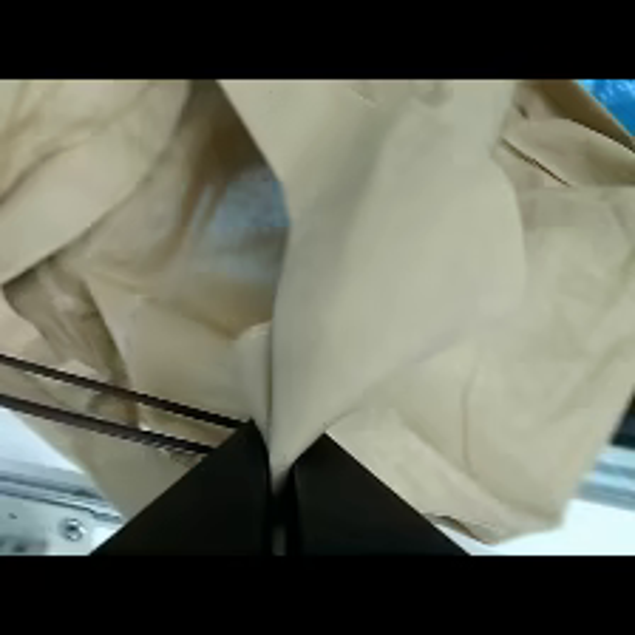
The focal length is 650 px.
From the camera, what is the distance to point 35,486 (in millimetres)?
526

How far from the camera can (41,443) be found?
51.6 centimetres

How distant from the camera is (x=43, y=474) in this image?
52.4 cm

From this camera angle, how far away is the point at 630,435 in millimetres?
475

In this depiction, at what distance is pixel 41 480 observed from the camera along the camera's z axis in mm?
525

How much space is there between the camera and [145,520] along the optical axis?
0.15 metres
